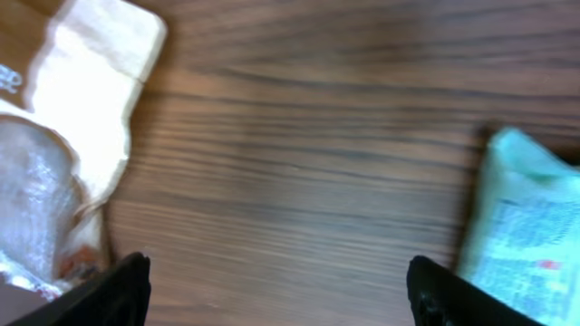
point column 51, row 119 distance to camera	0.137 metres
point column 517, row 299 depth (from camera)	0.117 metres
lens-to-point column 88, row 214 distance	0.171 metres
viewer distance to point column 491, row 42	0.106 metres
point column 82, row 158 range from camera	0.144 metres
camera depth of point column 565, row 141	0.112 metres
point column 250, row 41 camera depth	0.129 metres
